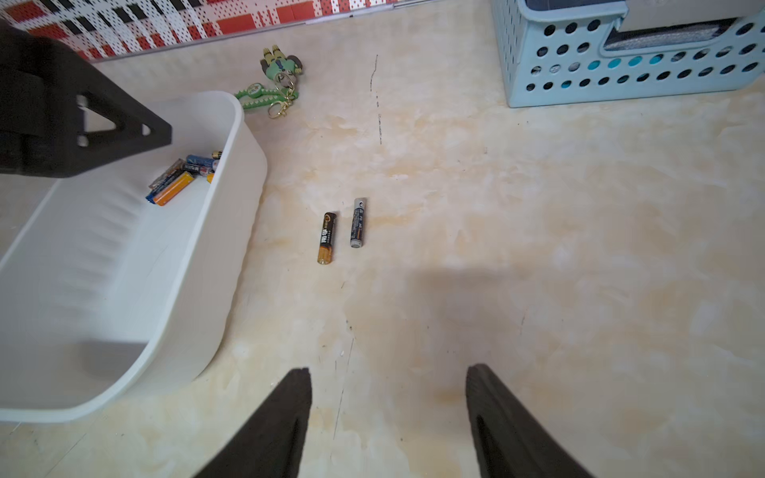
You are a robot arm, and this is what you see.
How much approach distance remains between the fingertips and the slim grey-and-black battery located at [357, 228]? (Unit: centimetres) The slim grey-and-black battery located at [357, 228] is 14.6 centimetres ahead.
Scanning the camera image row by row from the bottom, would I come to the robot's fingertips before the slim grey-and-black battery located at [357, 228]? Yes.
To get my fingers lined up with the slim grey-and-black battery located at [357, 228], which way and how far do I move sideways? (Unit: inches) 1.0 inches left or so.
